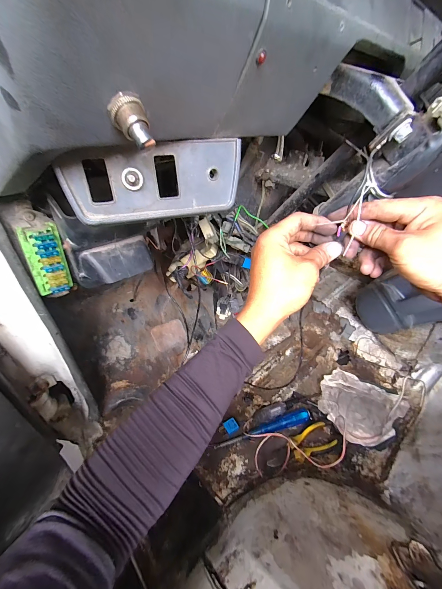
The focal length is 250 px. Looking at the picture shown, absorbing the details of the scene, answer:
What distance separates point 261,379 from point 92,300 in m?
0.464

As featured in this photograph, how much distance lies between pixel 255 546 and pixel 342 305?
2.006 feet

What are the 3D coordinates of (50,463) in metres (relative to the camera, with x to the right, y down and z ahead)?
(-0.243, 0.240, 0.350)

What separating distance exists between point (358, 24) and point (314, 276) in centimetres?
19.9

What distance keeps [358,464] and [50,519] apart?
1.545ft

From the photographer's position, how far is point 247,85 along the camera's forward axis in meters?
0.168

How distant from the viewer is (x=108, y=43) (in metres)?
0.104

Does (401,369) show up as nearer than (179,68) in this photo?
No

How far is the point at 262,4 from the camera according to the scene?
0.132 meters

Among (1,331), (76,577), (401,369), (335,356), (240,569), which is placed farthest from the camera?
(335,356)

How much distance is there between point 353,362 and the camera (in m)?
0.645

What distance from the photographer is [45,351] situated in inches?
15.28

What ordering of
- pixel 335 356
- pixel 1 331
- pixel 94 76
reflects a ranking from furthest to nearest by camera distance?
pixel 335 356 > pixel 1 331 > pixel 94 76

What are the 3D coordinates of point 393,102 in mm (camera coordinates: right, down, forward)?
(146, -162, 208)

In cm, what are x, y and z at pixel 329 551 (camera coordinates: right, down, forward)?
(10.7, 25.2, 24.2)

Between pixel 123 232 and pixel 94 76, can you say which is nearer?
pixel 94 76

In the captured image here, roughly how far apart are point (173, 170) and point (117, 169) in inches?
1.60

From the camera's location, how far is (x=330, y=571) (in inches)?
8.70

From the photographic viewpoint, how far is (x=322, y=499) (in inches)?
12.79

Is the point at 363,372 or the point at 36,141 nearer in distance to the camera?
the point at 36,141

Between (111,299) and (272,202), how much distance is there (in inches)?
17.90

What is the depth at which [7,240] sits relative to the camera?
0.260 metres

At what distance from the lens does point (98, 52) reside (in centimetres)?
10.5
